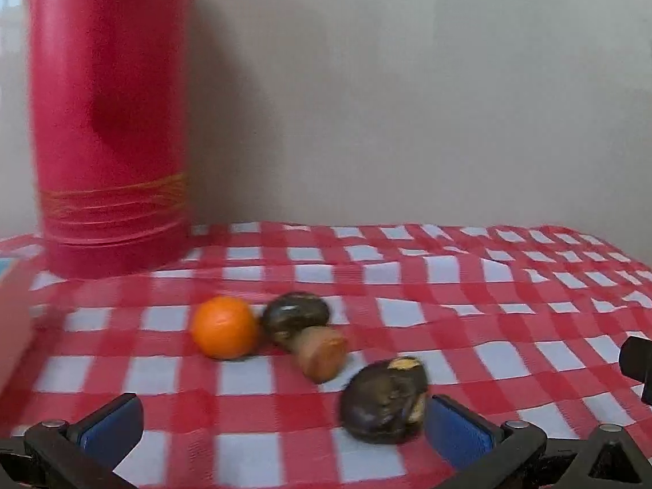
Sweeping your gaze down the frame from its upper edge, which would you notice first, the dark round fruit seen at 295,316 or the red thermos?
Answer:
the red thermos
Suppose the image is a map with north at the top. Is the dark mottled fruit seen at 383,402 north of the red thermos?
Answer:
no
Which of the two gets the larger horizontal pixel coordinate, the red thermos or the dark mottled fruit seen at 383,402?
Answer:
the dark mottled fruit
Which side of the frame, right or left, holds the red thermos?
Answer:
left
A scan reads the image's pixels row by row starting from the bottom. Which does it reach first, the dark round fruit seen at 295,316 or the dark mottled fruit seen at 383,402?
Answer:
the dark mottled fruit
